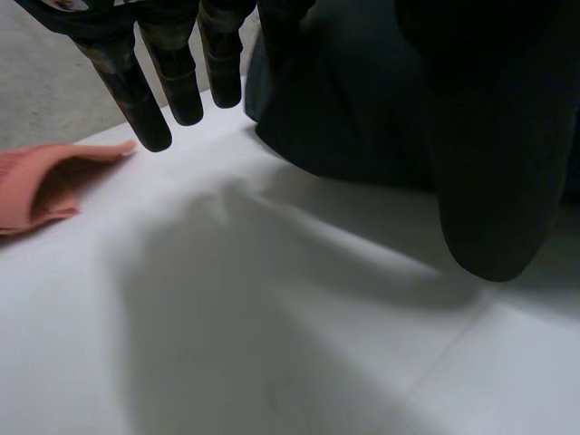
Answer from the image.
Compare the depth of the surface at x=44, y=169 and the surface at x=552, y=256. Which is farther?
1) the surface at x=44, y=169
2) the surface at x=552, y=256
1) the surface at x=44, y=169
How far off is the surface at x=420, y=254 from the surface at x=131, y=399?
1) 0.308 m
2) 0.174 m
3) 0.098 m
3) 0.098 m
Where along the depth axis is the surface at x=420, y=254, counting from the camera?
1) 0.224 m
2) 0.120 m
2) 0.120 m
